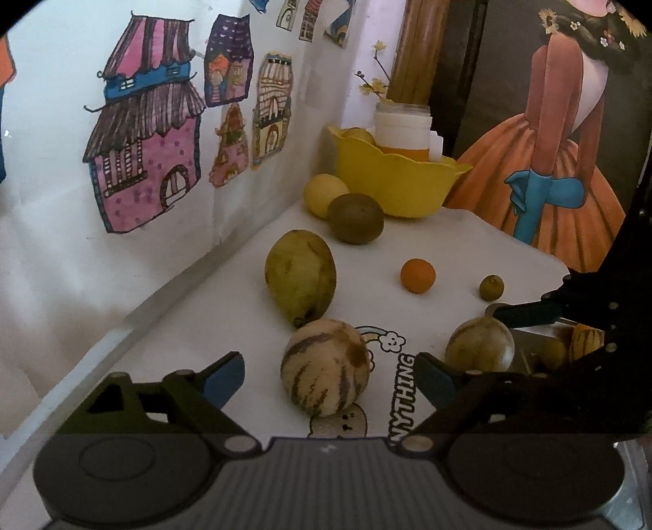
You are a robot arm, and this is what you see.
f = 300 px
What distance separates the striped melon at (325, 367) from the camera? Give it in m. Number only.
0.138
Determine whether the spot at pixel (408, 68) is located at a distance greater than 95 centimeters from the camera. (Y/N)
N
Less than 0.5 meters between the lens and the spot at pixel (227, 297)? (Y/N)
Y
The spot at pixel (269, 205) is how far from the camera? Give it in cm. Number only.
30.5
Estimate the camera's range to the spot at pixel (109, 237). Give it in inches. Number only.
4.6
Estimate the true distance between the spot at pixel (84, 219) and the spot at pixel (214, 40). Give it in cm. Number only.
12.2
